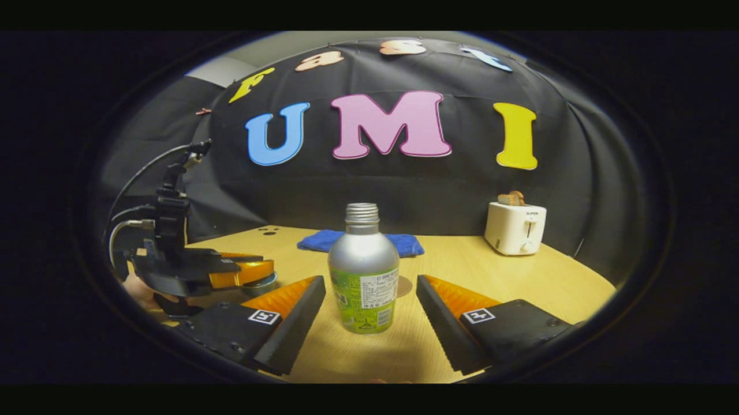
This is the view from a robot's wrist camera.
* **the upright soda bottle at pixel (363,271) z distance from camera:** 164 mm
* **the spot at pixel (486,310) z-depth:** 74 mm
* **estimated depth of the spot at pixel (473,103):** 447 mm
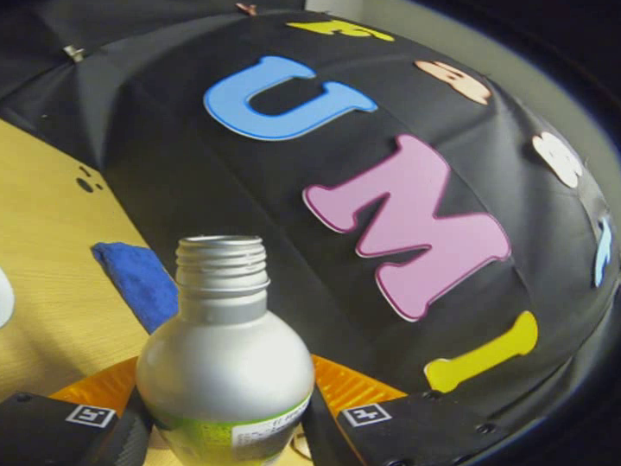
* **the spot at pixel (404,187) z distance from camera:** 585 mm
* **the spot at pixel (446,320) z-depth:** 521 mm
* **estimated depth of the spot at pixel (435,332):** 518 mm
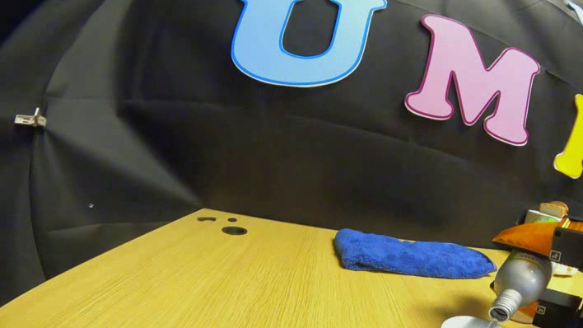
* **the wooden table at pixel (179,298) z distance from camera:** 231 mm
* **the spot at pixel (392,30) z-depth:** 495 mm
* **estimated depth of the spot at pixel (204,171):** 606 mm
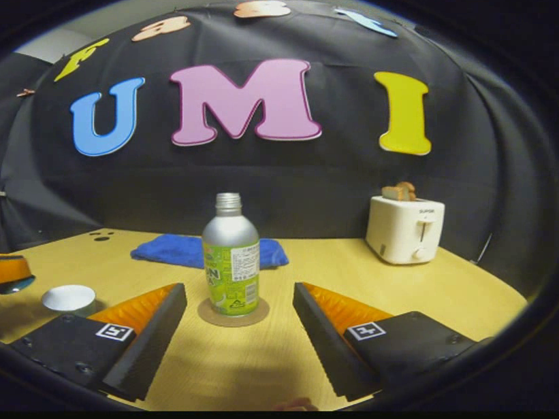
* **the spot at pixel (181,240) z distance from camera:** 538 mm
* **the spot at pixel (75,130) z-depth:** 486 mm
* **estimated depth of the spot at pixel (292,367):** 171 mm
